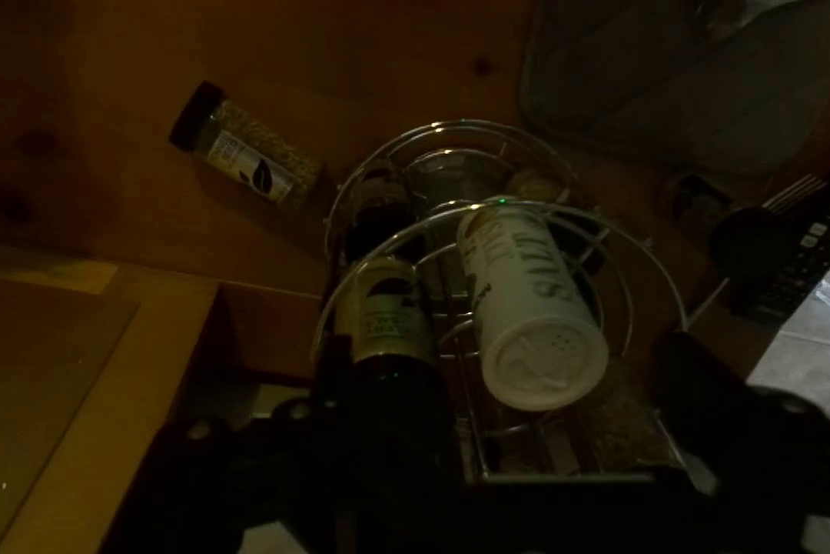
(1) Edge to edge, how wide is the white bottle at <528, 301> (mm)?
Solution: 38
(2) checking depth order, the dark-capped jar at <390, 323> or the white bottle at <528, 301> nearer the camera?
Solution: white bottle
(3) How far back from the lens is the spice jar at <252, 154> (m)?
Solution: 0.343
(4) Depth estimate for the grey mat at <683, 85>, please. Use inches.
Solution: 14.4
